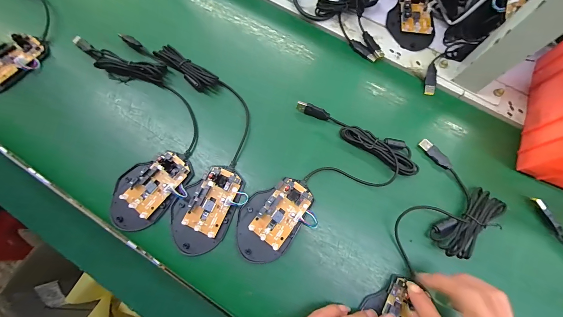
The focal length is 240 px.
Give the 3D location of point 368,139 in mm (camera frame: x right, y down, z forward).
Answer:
(112, -24, 314)

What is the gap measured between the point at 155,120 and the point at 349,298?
1.111 ft

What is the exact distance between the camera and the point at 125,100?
1.143 ft

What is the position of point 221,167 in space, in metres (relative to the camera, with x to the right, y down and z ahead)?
(-0.077, 0.012, 0.314)

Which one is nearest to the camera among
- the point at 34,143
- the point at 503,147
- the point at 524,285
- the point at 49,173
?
the point at 524,285

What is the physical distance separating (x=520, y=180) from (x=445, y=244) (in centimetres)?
14.3

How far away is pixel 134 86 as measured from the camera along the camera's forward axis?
353 mm

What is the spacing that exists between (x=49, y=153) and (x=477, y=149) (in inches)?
35.87

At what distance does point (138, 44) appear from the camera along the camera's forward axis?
0.35 m

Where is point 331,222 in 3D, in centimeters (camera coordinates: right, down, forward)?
(6.3, 8.0, 30.5)

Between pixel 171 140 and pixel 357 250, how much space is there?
11.09 inches

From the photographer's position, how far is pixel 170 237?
0.978 ft

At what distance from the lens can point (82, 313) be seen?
0.77m

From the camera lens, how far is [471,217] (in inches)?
11.34

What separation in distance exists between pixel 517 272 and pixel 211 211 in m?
0.37

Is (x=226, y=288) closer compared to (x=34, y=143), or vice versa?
(x=226, y=288)

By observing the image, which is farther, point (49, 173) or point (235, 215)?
point (49, 173)

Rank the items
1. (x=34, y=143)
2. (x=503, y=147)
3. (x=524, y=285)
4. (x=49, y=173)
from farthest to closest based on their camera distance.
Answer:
(x=49, y=173) > (x=34, y=143) > (x=503, y=147) > (x=524, y=285)

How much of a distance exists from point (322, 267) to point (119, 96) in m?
0.36

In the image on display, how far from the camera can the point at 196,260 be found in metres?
0.29

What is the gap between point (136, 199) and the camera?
0.30m

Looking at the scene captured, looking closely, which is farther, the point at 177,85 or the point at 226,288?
the point at 177,85

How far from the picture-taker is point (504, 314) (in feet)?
0.69
